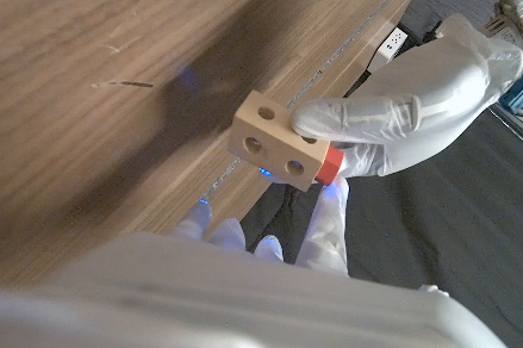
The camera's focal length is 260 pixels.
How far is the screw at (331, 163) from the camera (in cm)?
16.3
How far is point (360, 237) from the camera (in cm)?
65.5
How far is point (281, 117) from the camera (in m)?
0.167
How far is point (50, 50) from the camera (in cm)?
10.9
